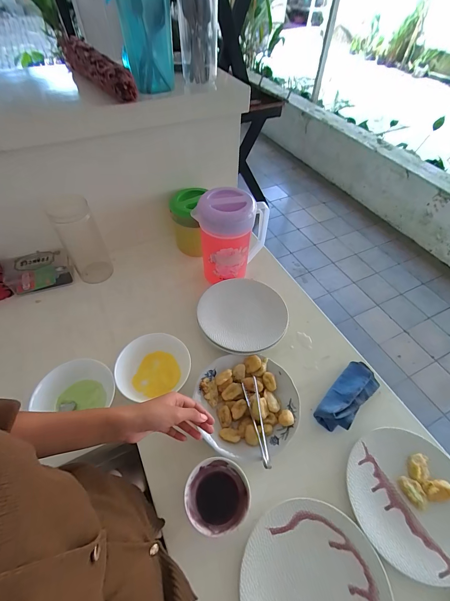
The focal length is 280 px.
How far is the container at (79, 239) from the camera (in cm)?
71.8
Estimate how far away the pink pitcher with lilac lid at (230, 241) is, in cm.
69.9
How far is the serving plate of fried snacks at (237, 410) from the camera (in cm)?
53.8
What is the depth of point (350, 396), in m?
0.533
